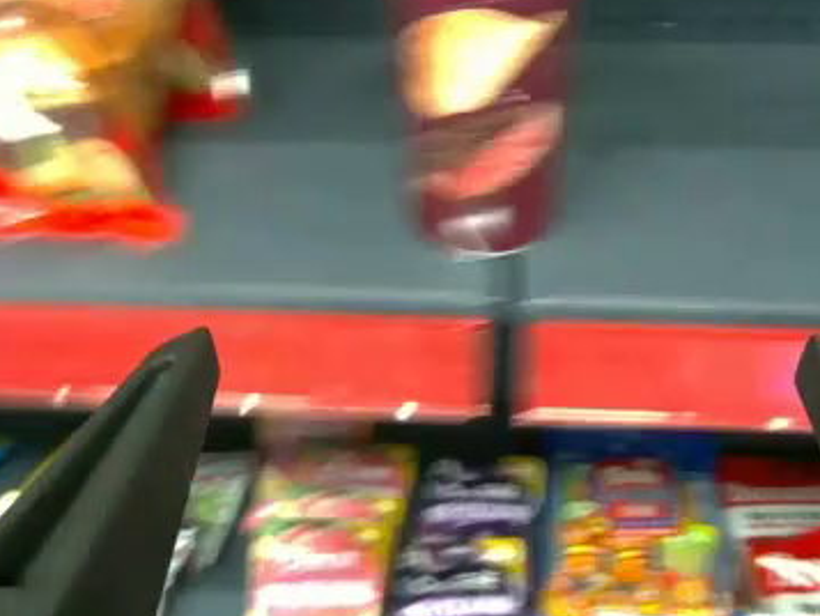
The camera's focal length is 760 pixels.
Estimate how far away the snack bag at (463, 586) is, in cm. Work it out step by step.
True size ≈ 12.0 cm
Endpoints: (395, 581), (530, 591)
Size in the image = √((530 − 395)² + (591 − 581)²) = 135 px
Depth = focal length × true size ÷ size in the image = 760 × 12.0 ÷ 135 = 67.6 cm
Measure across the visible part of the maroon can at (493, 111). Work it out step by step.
True size ≈ 6.3 cm
Endpoints: (407, 111), (566, 111)
Size in the image = 566 − 407 = 159 px
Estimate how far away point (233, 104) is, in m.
0.44
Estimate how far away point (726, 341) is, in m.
0.29
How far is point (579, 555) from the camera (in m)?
0.66
